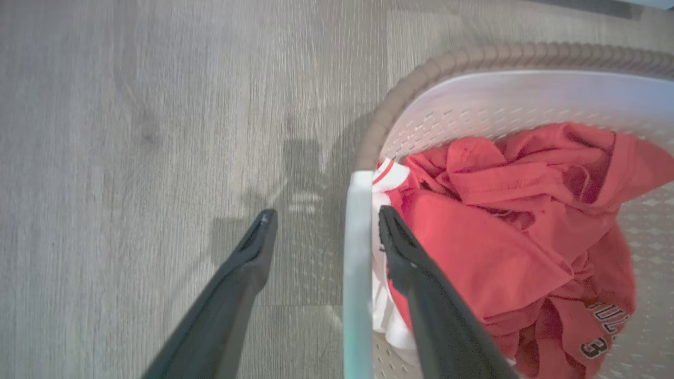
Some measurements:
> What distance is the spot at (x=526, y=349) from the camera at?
Close to 20.5 cm.
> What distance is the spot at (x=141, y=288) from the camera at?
Close to 23.7 cm.
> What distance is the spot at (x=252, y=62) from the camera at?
Close to 26.2 cm.
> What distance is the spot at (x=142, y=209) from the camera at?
Close to 24.3 cm.
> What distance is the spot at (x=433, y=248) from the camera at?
Close to 19.5 cm.
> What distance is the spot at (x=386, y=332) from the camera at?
Close to 19.7 cm.
